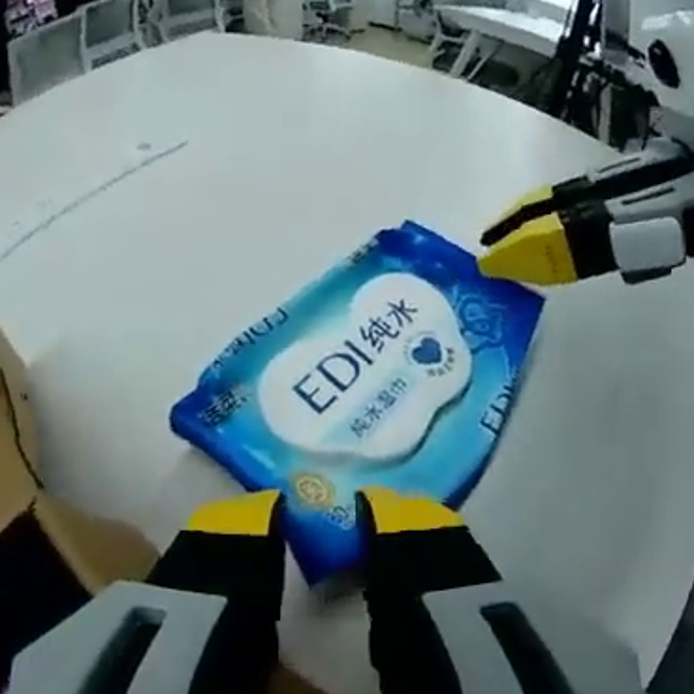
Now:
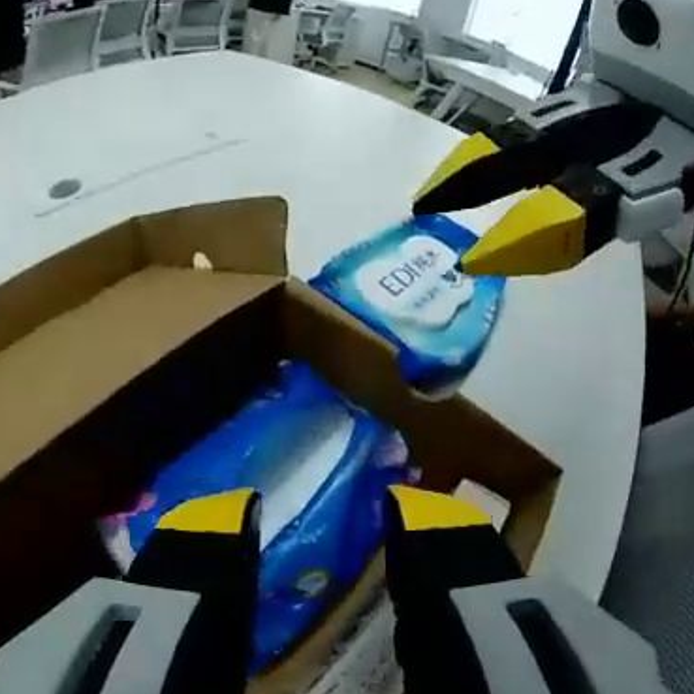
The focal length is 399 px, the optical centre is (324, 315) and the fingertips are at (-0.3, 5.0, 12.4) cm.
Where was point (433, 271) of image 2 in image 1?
[399, 346]
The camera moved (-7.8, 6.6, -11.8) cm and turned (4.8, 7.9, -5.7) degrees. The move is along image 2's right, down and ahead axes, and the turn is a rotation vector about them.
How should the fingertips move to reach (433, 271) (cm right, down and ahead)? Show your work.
In image 1: (399, 346)
Lens distortion: small
With the camera's turn undone = (399, 346) rotated by (-4.8, -7.9, 5.7) degrees = (339, 384)
Shift in y = 384 - 271 = 113 px
Pixels from centre = 384 - 315 = 69 px
Depth = (focal length · move down - pixels from centre · move ahead) / shift = (399 · 6.6 - 69 · (-11.8)) / 113 = (2633.4 - (-814.2)) / 113 = 3447.6 / 113 = 30.5 cm
Right of the camera ≈ 8.6 cm
Down from the camera ≈ -3.5 cm
From the fingertips = (right, down, depth) - fingertips = (8.6, -3.5, 30.5) - (-0.3, 5.0, 12.4) = (8.9, -8.5, 18.1) cm
Between the fingers? no
